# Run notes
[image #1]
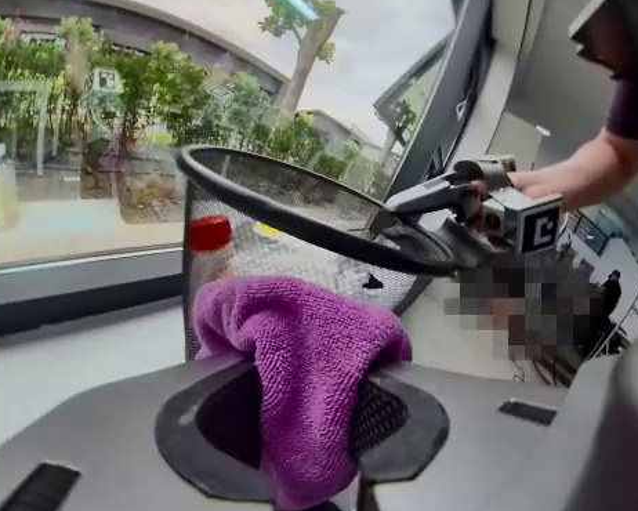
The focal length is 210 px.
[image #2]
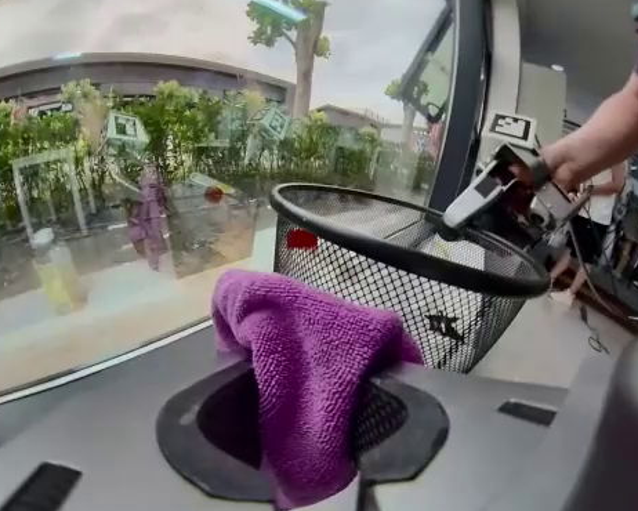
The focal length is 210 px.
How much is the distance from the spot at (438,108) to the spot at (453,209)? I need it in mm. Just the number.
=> 922
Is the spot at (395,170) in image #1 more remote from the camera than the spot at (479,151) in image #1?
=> No.
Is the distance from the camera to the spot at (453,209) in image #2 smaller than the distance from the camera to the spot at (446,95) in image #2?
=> Yes.
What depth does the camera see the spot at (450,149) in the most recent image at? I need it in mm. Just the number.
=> 851
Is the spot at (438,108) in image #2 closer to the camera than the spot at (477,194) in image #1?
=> No.
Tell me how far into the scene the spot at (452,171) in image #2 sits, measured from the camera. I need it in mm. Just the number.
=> 889
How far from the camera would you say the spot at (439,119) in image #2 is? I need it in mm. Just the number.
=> 801
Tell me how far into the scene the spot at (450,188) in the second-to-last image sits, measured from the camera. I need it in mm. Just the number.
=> 207
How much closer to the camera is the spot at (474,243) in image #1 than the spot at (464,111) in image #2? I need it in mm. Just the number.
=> 546
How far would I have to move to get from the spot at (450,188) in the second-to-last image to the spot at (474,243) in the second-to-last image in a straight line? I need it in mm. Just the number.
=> 64
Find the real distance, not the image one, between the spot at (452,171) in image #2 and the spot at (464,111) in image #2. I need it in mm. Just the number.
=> 293
